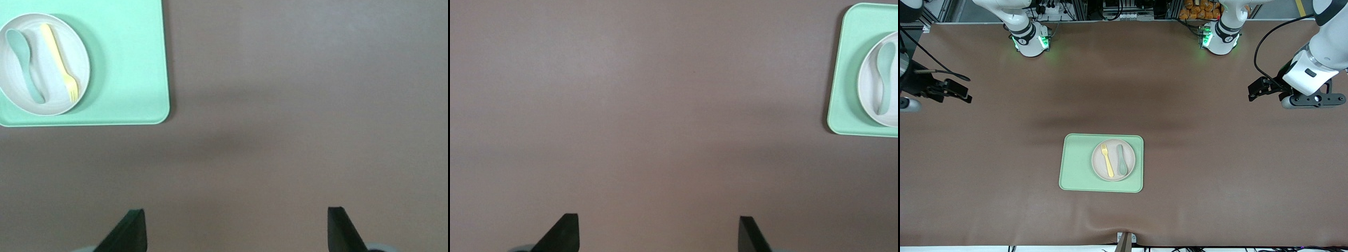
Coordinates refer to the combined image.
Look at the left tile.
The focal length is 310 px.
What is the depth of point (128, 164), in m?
0.63
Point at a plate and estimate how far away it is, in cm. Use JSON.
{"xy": [47, 66], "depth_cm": 60.5}
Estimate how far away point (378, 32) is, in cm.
54.6
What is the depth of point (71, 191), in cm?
65.4
